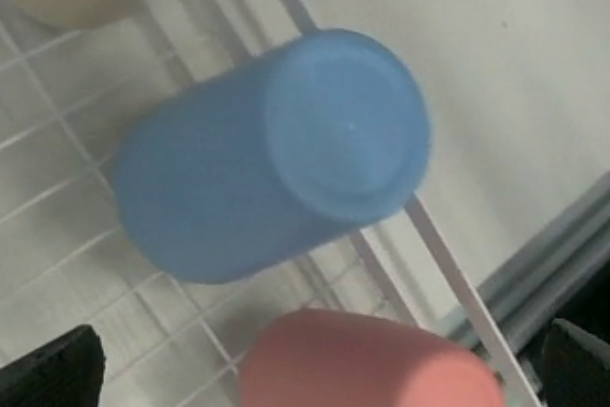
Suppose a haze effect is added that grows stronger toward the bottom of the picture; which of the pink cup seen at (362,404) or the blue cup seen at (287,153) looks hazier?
The pink cup
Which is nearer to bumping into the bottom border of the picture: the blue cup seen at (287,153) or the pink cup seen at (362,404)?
The pink cup
